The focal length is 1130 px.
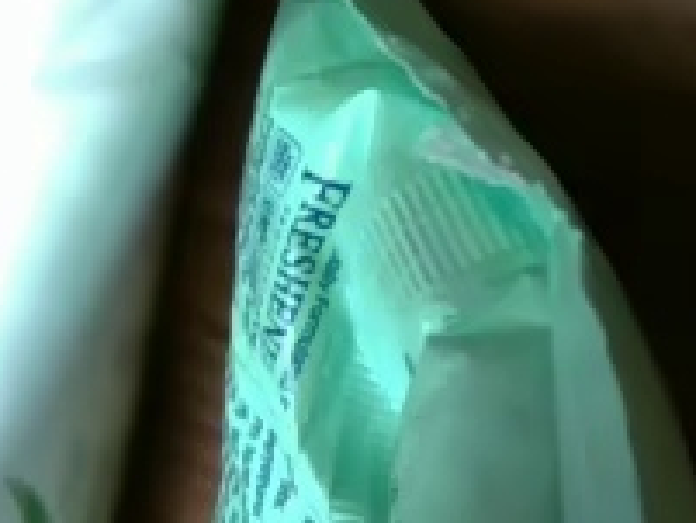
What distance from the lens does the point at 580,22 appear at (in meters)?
0.094

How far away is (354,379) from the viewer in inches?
3.72

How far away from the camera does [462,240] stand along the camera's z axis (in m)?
0.084

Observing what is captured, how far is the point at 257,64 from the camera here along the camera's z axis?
119 mm

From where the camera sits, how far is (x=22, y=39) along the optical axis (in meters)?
0.084

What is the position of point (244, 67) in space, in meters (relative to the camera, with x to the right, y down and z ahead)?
(-0.010, -0.020, 0.120)

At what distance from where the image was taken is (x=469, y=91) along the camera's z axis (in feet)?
0.295

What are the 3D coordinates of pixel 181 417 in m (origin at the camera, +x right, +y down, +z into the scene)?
(-0.021, 0.020, 0.149)

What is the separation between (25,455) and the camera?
0.115 metres

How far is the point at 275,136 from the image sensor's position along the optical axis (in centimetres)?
10.0

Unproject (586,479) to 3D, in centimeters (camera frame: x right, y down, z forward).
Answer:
(1.6, 1.4, 7.1)

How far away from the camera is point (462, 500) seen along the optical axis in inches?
2.84
